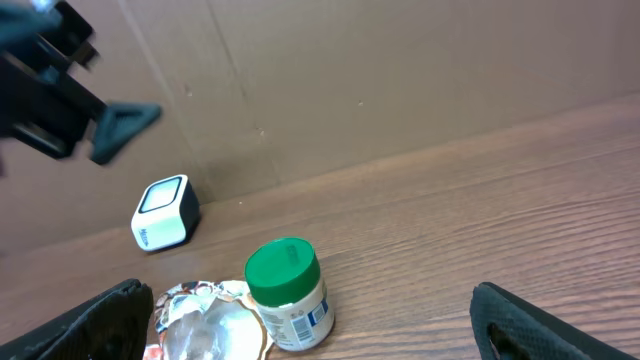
Q: Let me know whether the green Knorr lid exceeds 11 centimetres in width.
A: No.
Q: At what distance from the camera does the green Knorr lid appear?
A: 28.3 centimetres.
Q: Depth to the barcode seen at (301,325), please.
A: 28.0 centimetres.
